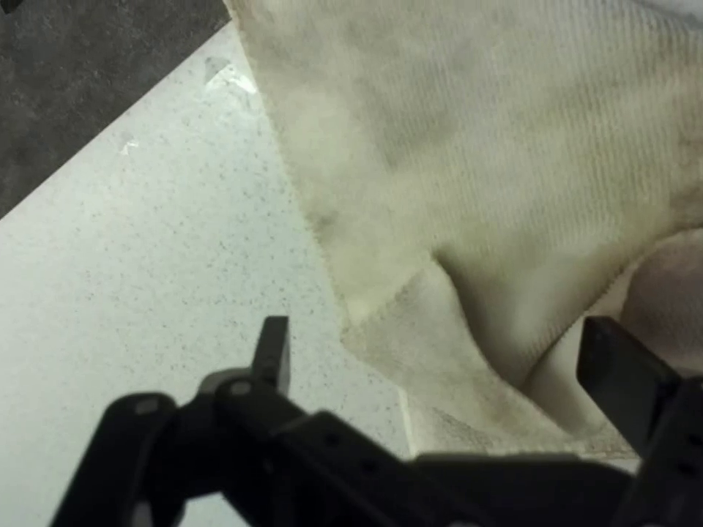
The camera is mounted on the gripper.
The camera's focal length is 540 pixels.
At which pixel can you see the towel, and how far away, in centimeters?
<442, 147>, 19.3 cm
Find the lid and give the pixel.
No lid in view, so I can't say.
